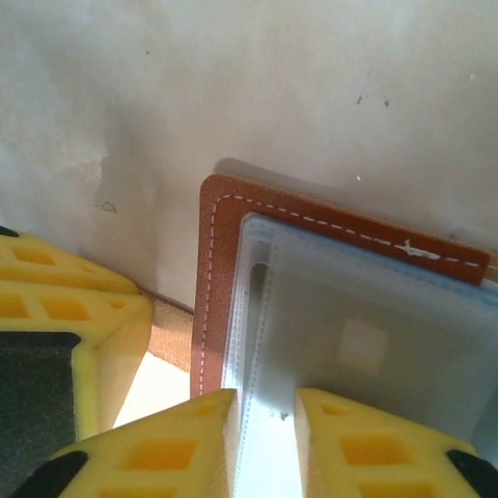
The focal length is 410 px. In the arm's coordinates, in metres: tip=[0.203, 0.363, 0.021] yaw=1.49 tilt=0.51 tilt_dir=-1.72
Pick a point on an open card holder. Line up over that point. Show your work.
Open card holder: pixel (216, 270)
Going straight down, the gripper lands at: (282, 388)
Offset right in the picture ≈ -0.019 m
Offset up in the picture ≈ 0.027 m
Picture right, in the arm's axes = (cos(yaw), sin(yaw)) = (cos(1.49), sin(1.49)) = (0.081, 0.997)
Picture up, in the arm's axes = (-sin(yaw), cos(yaw)) = (-0.997, 0.081)
Move = offset right × picture right + offset up × picture up = -0.019 × (0.081, 0.997) + 0.027 × (-0.997, 0.081) = (-0.028, -0.017) m
Target = tip + move = (0.203, 0.363) + (-0.028, -0.017) = (0.175, 0.346) m
Length of the move = √((-0.028)² + (-0.017)²) = 0.033 m
Already lined up (within 0.02 m)? 0.033 ≥ 0.02, so no
